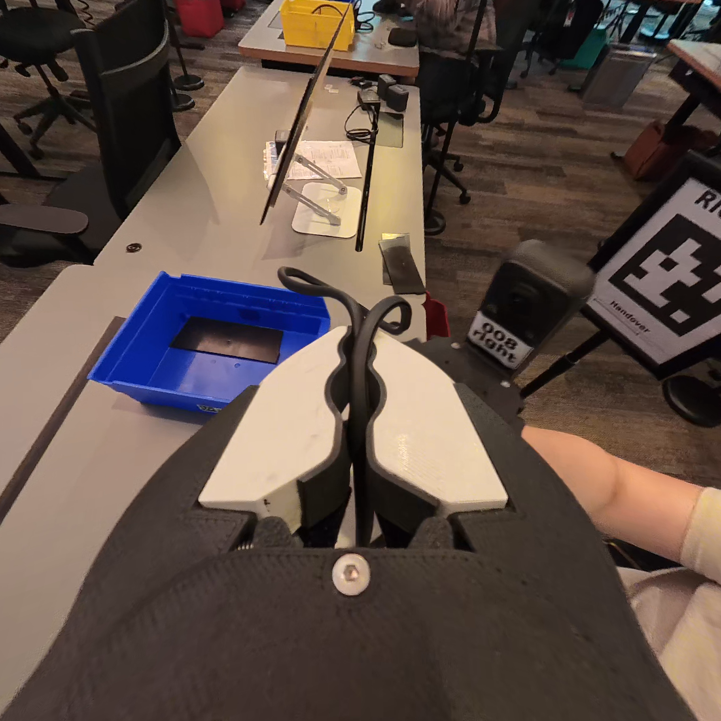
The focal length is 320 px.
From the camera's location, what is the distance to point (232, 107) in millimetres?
1128

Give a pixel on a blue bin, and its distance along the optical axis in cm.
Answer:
(212, 343), 58.7 cm

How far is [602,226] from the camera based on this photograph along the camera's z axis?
6.684ft

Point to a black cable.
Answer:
(358,383)

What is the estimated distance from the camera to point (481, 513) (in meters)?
0.063

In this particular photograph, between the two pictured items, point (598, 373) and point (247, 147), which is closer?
point (247, 147)

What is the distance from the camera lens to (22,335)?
571mm

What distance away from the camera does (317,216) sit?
846mm

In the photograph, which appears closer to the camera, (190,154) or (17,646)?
(17,646)

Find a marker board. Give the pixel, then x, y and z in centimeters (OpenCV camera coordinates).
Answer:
(680,269), at (51.2, -14.6, 50.3)

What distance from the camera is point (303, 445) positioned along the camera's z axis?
7.6cm

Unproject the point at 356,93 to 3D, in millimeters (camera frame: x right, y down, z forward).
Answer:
(-12, -1076, 1255)

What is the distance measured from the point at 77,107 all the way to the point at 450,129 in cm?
241.6

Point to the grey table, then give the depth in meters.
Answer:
(187, 203), 0.844 meters

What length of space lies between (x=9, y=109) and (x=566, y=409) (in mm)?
4055

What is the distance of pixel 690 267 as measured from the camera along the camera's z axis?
0.491 metres

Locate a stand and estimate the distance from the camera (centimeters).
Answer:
[322, 173], 85.9 centimeters

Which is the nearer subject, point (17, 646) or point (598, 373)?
point (17, 646)

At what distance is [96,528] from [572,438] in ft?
1.978

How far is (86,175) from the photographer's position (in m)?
1.221

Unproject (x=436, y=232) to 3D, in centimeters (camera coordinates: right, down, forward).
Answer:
(45.4, -75.8, 186.8)

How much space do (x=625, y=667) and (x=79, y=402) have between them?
68.1cm
